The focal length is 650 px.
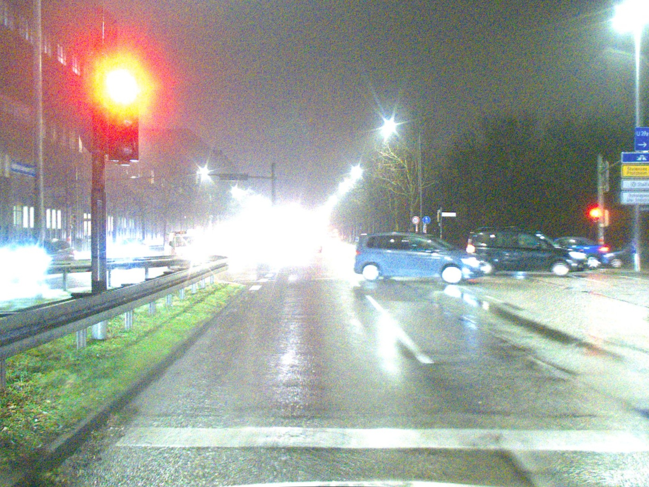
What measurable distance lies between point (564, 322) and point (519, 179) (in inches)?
2114

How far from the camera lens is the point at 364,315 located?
13220 millimetres

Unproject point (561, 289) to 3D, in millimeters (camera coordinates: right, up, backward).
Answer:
(6864, -1278, -18933)

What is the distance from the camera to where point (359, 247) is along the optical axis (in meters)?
22.5

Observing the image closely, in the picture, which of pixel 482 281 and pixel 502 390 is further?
pixel 482 281

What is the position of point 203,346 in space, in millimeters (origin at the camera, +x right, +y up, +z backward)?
(-1727, -1406, -9387)

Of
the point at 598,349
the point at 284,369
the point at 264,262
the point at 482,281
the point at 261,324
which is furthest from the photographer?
the point at 264,262

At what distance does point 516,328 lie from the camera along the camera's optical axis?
1132 centimetres

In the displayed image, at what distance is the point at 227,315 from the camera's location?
12.9m

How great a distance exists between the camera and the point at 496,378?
24.3 ft

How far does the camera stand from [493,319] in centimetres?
1251

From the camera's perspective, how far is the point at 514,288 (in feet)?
63.2

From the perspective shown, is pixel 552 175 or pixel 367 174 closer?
pixel 552 175

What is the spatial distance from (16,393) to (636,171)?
83.9 feet

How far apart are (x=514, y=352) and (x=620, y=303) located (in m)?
7.62

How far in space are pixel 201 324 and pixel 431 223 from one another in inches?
1707

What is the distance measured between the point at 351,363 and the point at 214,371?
1706 millimetres

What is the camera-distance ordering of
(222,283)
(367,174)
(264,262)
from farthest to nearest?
1. (367,174)
2. (264,262)
3. (222,283)

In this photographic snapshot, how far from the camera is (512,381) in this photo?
722cm

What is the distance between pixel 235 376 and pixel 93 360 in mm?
1550

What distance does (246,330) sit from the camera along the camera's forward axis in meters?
10.9

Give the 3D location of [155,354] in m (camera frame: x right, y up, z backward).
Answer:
(-1.99, -1.24, -7.75)

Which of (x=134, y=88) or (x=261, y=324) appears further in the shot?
(x=261, y=324)
